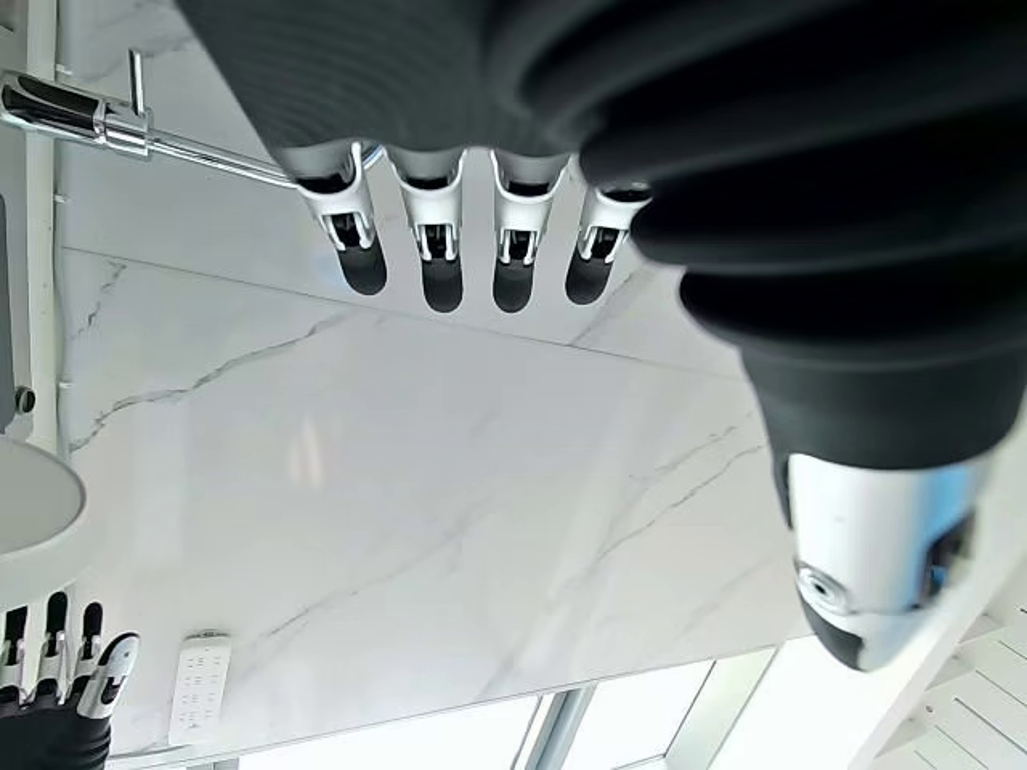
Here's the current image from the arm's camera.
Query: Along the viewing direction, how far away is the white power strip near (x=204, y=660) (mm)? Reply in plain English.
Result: By my estimate, the white power strip near (x=204, y=660) is 640 millimeters from the camera.
